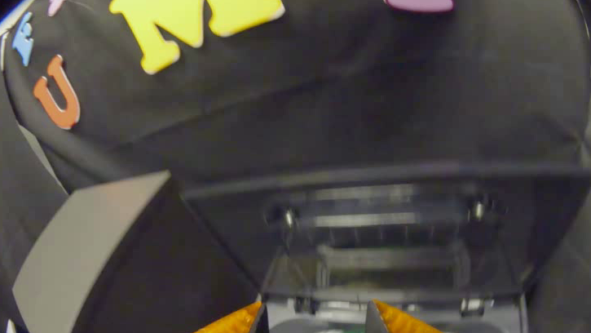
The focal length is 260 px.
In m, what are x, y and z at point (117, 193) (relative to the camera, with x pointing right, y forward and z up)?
(-0.248, 0.301, -0.031)

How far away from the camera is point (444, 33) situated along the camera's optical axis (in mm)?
376

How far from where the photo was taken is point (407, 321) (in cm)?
9.9

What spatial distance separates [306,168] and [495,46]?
566 mm

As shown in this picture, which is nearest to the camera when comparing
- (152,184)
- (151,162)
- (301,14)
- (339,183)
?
(339,183)

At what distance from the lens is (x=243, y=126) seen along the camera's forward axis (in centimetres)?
61.1

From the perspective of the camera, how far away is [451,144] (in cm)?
54.3

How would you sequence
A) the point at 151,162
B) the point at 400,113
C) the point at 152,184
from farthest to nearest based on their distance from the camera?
the point at 151,162 → the point at 400,113 → the point at 152,184

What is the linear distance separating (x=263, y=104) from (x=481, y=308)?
582mm

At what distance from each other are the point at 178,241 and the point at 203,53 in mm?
417

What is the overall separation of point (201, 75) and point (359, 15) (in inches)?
13.45

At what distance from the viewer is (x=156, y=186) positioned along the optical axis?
27.8cm

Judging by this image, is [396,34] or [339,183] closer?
[339,183]

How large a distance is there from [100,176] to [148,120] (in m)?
0.53

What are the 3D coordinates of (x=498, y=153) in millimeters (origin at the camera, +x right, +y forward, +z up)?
(483, 495, 60)

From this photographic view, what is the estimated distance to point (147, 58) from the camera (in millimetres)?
472

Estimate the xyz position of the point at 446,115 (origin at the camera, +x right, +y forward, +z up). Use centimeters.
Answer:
(32.3, 49.9, 14.1)

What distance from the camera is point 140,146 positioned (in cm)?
70.5

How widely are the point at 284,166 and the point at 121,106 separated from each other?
0.51m

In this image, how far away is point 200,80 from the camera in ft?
1.71

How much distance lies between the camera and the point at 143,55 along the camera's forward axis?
18.35 inches

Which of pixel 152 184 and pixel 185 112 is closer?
pixel 152 184

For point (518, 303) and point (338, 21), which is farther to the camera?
point (338, 21)
